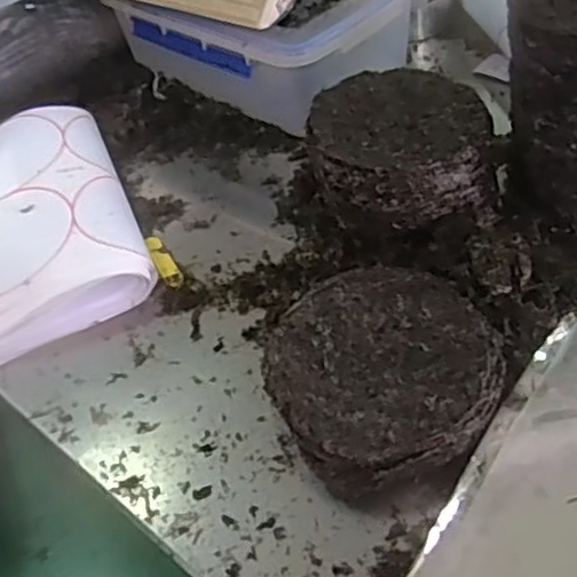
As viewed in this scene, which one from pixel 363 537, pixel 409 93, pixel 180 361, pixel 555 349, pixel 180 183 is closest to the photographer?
pixel 363 537

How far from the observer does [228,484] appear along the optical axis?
2.122 feet

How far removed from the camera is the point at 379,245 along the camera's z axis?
78.9 cm

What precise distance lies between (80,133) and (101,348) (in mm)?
331

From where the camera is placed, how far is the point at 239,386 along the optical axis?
2.349ft

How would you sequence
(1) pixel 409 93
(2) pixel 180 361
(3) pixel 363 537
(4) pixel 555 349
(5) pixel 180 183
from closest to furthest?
(3) pixel 363 537 < (4) pixel 555 349 < (2) pixel 180 361 < (1) pixel 409 93 < (5) pixel 180 183

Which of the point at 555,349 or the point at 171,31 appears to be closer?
the point at 555,349

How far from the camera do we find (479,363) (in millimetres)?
628

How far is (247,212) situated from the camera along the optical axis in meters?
0.90

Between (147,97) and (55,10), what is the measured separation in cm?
20.8

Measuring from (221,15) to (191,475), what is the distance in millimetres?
556

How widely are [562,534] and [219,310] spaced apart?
0.41 meters

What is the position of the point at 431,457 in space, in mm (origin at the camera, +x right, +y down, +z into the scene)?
(120, 140, 595)

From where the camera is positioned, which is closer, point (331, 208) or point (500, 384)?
point (500, 384)

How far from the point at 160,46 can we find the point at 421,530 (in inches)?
30.09

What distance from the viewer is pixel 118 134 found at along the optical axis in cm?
99.9

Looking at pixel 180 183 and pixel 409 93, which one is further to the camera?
pixel 180 183

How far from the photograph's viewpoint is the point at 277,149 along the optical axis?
97.1 centimetres

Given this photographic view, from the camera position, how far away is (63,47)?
1.10 metres

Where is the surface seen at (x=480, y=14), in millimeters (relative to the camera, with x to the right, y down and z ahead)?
(319, -457, 1113)

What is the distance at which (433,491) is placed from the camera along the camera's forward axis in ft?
2.04

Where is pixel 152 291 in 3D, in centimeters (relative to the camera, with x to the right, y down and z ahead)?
(-15.0, 0.1, 80.8)

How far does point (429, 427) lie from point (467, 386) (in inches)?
2.10
